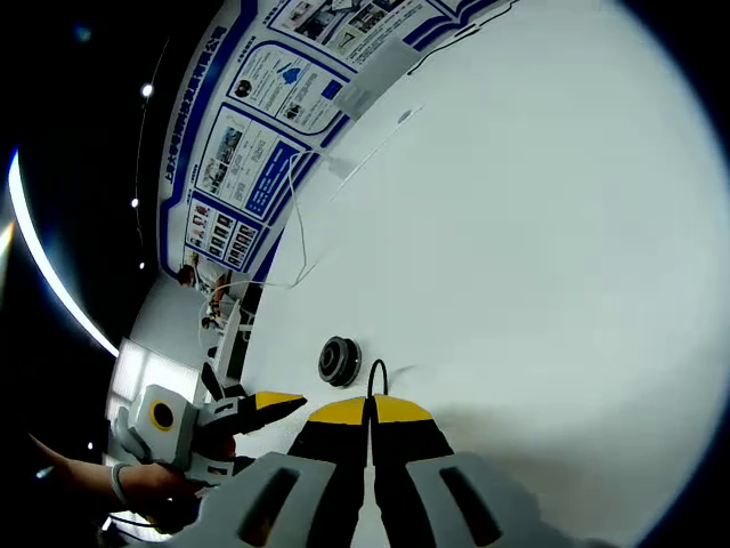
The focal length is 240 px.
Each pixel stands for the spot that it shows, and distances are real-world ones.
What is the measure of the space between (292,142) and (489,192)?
7.685 ft

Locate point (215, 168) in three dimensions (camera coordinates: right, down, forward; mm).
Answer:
(-1697, -1250, 2035)

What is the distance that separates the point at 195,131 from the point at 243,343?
2253mm

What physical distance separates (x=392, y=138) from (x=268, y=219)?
2.67 metres

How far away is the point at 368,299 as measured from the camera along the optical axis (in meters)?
0.23

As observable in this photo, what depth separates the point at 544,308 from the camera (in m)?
0.10

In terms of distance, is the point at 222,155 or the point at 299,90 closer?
the point at 299,90

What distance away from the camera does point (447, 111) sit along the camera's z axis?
0.27 metres

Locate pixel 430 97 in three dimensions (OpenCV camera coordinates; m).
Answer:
(0.113, -0.343, 0.341)

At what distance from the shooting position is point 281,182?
90.21 inches

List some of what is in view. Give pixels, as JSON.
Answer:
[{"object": "thin black rubber ring", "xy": [376, 373]}]

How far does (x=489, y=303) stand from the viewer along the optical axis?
0.12 metres

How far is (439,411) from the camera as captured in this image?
0.391 feet

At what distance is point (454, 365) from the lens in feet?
0.41

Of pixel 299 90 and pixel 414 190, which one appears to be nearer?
pixel 414 190

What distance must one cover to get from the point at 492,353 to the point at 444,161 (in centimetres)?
19.7

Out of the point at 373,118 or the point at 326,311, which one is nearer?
the point at 326,311

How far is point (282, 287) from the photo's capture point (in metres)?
0.54
